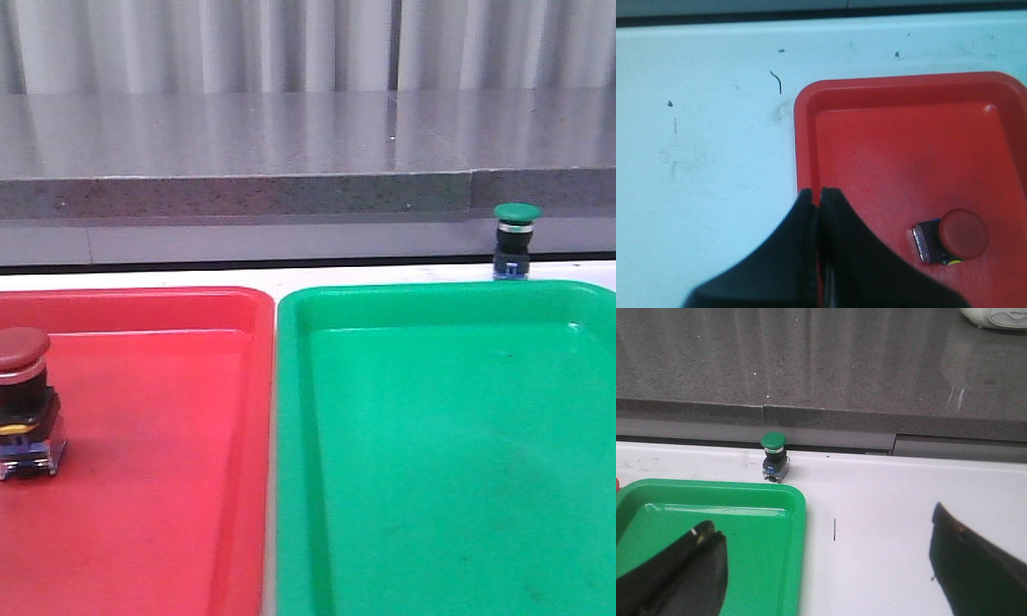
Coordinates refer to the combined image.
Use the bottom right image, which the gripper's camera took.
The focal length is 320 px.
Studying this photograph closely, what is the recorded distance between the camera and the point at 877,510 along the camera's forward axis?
0.472 meters

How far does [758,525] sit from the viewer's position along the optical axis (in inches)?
17.37

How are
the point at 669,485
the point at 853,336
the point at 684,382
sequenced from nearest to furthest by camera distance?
the point at 669,485 < the point at 684,382 < the point at 853,336

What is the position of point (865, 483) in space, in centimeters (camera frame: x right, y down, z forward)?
(7.5, 4.7, 51.4)

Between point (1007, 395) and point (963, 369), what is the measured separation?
0.363 feet

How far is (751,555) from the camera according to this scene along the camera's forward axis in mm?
405

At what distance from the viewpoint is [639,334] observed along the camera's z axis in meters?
0.704

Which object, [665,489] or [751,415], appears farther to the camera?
[751,415]

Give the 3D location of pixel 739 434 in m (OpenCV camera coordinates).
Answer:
(-0.141, -0.036, 0.560)

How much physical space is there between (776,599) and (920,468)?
1.054 ft

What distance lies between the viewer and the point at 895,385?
0.579 meters

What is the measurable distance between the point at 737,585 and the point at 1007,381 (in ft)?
1.926

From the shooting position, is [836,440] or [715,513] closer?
[715,513]

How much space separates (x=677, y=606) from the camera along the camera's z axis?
84mm

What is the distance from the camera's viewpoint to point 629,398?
51.1cm

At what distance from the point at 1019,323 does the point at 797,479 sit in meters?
0.691

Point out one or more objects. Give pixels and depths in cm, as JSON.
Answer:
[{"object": "white table", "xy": [886, 500], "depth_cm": 48.8}]

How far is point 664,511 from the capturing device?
1.486ft
